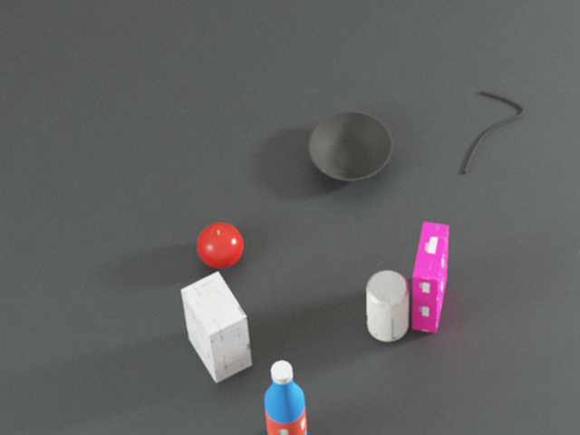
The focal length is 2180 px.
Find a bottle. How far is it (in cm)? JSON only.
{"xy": [285, 403], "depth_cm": 327.0}
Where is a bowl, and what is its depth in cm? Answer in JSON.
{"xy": [351, 146], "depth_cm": 370.4}
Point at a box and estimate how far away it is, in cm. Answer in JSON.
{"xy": [430, 276], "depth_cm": 337.4}
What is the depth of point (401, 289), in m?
3.41
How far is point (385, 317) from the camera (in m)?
3.44
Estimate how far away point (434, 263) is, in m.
3.39
